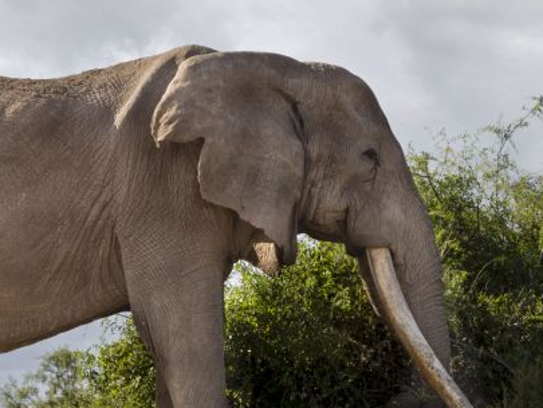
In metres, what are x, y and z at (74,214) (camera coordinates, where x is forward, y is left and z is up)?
(10.02, 1.64, -0.08)

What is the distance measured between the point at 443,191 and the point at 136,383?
3860 mm

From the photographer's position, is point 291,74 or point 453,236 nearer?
point 291,74

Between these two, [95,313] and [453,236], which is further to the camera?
[453,236]

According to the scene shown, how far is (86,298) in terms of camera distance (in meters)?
10.2

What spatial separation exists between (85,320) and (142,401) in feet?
6.05

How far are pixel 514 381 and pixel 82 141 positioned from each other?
14.2ft

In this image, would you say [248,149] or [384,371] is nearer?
[248,149]

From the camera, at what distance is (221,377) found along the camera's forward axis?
9612mm

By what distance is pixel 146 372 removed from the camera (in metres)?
12.0

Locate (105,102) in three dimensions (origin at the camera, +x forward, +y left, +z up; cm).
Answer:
(1029, 141, 86)

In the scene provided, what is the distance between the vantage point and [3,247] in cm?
982

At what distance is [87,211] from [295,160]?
5.83 feet

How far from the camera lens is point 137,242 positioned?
9859mm

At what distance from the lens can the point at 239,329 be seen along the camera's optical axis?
1170 centimetres

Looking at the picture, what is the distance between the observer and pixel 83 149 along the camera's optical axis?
1006 cm

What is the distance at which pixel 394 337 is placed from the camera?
36.6 feet

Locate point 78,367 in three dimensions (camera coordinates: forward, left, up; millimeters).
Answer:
(14234, 2290, -1931)

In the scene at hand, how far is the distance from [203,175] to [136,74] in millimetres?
1389

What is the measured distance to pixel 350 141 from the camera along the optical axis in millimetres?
10403

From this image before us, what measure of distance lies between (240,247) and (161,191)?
0.85 m
